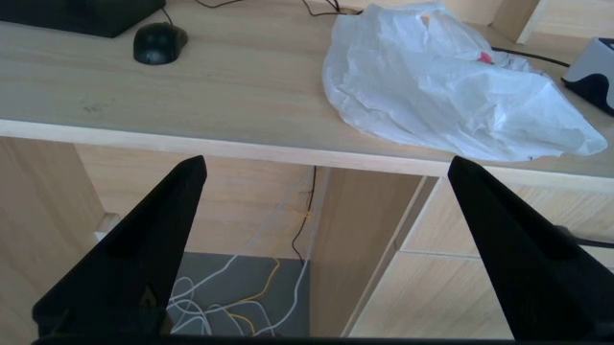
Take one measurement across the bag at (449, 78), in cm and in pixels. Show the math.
True span ≈ 26.1 cm
Opposite edges: (327, 53), (571, 104)
Apparent span = √((571 - 327)² + (104 - 53)²) = 249 px
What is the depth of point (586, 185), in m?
0.319
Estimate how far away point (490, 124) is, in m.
0.249
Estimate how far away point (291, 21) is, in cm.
54.6
